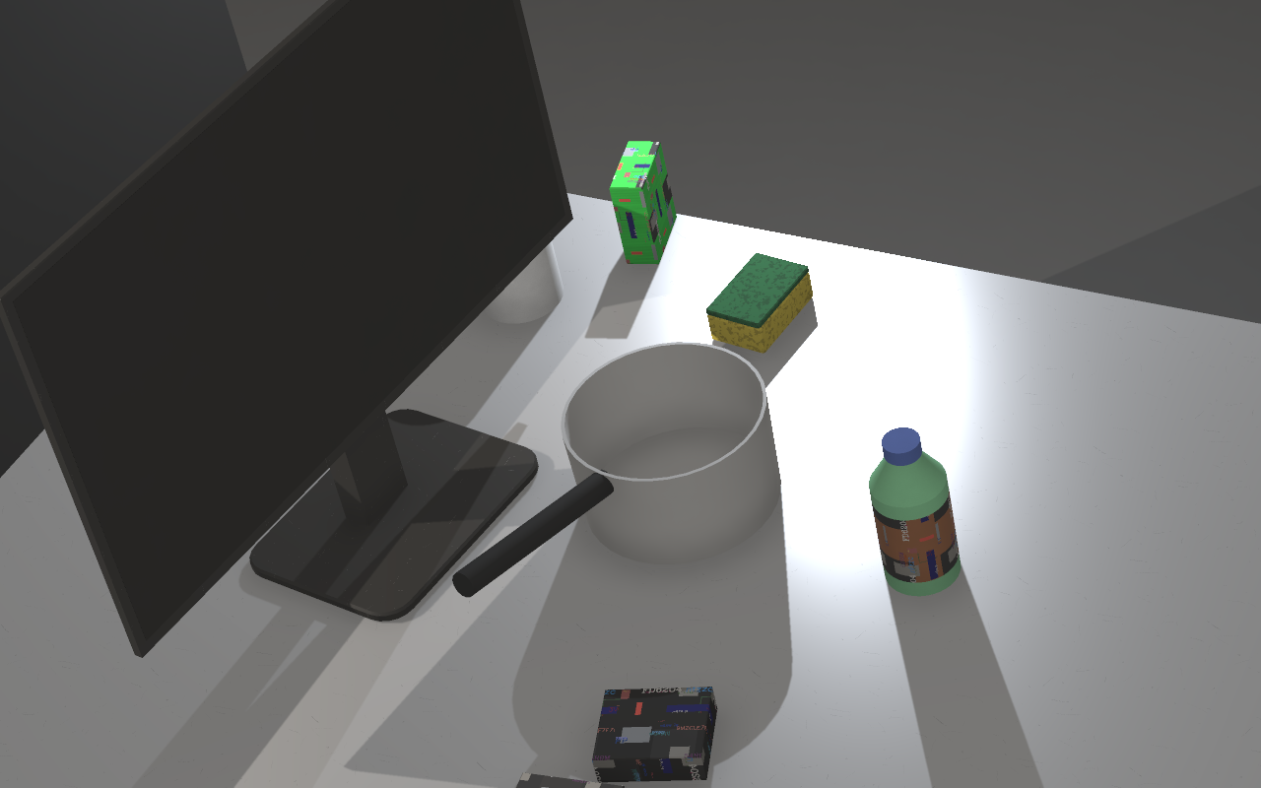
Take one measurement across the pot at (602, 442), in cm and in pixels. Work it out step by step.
Real size ~ 15.9 cm
Edge pixels: (591, 372), (620, 555)
Size in pixels = sqrt((620 - 591)**2 + (555 - 372)**2) = 185 px
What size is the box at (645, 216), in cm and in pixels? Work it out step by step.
Real size ~ 11.2 cm
Edge pixels: (629, 141), (656, 263)
Size in pixels = sqrt((656 - 629)**2 + (263 - 141)**2) = 125 px
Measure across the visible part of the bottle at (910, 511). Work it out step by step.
Real size ~ 5.9 cm
Edge pixels: (875, 517), (950, 505)
Size in pixels = sqrt((950 - 875)**2 + (517 - 505)**2) = 76 px
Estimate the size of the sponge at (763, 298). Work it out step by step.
Real size ~ 9.4 cm
Edge pixels: (726, 342), (794, 262)
Size in pixels = sqrt((794 - 726)**2 + (342 - 262)**2) = 105 px
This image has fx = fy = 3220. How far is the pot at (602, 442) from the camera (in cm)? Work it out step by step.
Depth = focal length * real size / size in pixels = 3220 * 15.9 / 185 = 276.7 cm
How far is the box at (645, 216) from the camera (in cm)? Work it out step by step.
Depth = focal length * real size / size in pixels = 3220 * 11.2 / 125 = 288.5 cm
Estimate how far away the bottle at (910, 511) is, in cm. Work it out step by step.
Depth = focal length * real size / size in pixels = 3220 * 5.9 / 76 = 250.0 cm
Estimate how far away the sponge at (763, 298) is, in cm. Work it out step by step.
Depth = focal length * real size / size in pixels = 3220 * 9.4 / 105 = 288.3 cm
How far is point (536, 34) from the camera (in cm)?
435.4
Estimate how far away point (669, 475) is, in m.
2.694
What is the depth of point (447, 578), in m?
2.653
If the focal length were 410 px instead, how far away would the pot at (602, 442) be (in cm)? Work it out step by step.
Depth = focal length * real size / size in pixels = 410 * 15.9 / 185 = 35.2 cm
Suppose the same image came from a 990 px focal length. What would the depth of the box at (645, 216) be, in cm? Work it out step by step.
Depth = focal length * real size / size in pixels = 990 * 11.2 / 125 = 88.7 cm
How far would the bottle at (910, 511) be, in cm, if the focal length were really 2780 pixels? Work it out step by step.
Depth = focal length * real size / size in pixels = 2780 * 5.9 / 76 = 215.8 cm
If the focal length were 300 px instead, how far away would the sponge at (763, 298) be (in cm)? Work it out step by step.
Depth = focal length * real size / size in pixels = 300 * 9.4 / 105 = 26.9 cm
